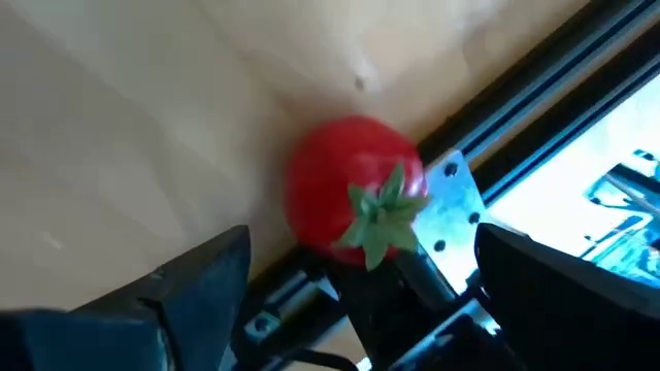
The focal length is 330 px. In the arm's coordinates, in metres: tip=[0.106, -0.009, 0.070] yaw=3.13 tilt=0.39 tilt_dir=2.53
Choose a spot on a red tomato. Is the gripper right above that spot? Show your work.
Red tomato: pixel (349, 154)
Spot straight below the gripper: (321, 175)
Error right in the image ≈ 0.013 m
Error up in the image ≈ 0.008 m
Image right, in the arm's axes = (cos(yaw), sin(yaw)) = (cos(3.13), sin(3.13)) = (-1.000, 0.012)
Image up, in the arm's axes = (-sin(yaw), cos(yaw)) = (-0.012, -1.000)
Move = error right × image right + error up × image up = 0.013 × (-1.000, 0.012) + 0.008 × (-0.012, -1.000) = (-0.013, -0.008) m
Goal = tip + move = (0.106, -0.009) + (-0.013, -0.008) = (0.093, -0.017) m
Distance to move = √((-0.013)² + (-0.008)²) = 0.015 m
Lined up (within 0.02 m)? 0.015 < 0.02, so yes
